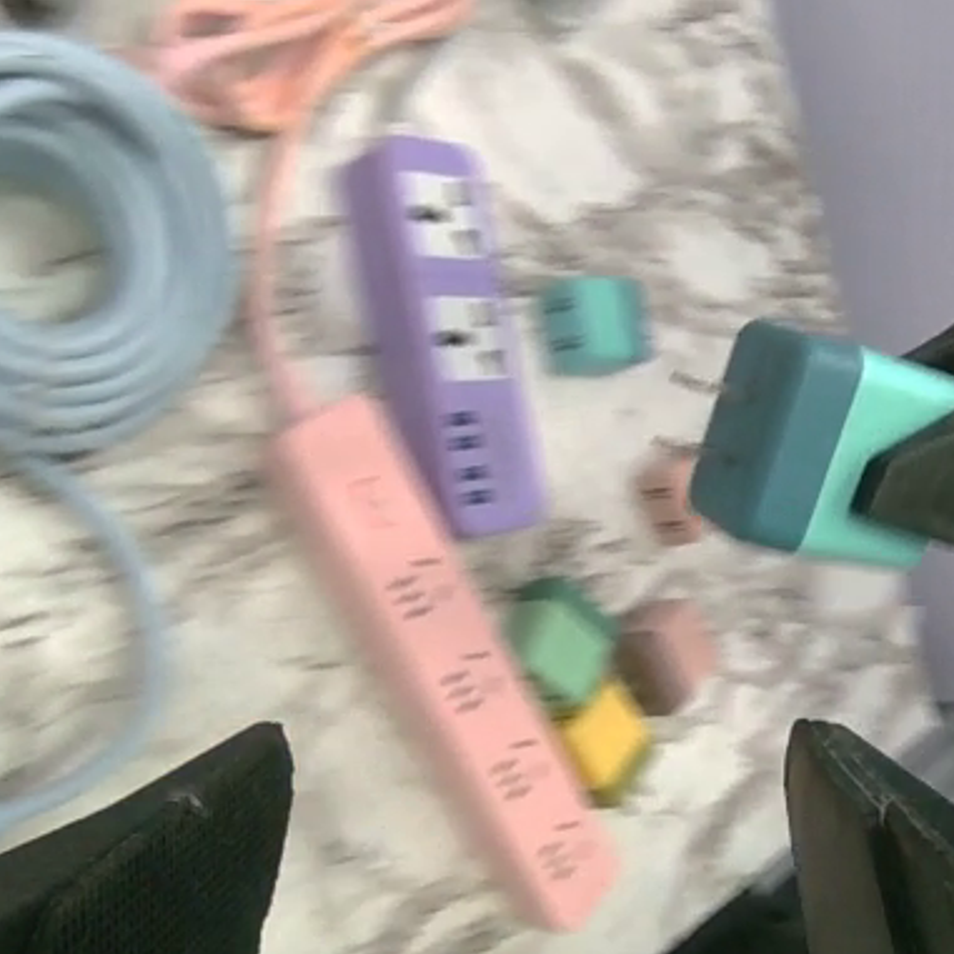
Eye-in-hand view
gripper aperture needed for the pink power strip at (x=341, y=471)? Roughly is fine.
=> About 5 cm
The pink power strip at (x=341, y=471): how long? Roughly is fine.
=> About 23 cm
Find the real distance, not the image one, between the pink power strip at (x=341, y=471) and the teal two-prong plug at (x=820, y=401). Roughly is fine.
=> About 23 cm
